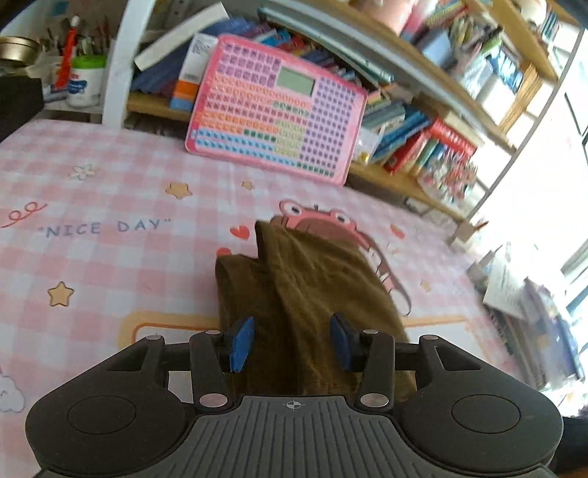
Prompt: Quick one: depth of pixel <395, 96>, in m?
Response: Looks like 0.532 metres.

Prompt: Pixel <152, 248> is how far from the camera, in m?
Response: Somewhere near 0.243 metres.

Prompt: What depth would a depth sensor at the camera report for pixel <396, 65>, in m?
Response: Roughly 0.506 metres.

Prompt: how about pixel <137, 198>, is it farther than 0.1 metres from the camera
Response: yes

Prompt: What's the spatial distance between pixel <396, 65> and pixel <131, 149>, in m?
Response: Close to 0.590 metres.

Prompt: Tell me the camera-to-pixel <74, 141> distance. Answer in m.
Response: Roughly 0.292 metres.

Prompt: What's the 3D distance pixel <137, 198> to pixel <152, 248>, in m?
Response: Somewhere around 0.081 metres.

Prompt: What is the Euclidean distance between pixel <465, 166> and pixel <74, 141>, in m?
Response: ~0.888 metres

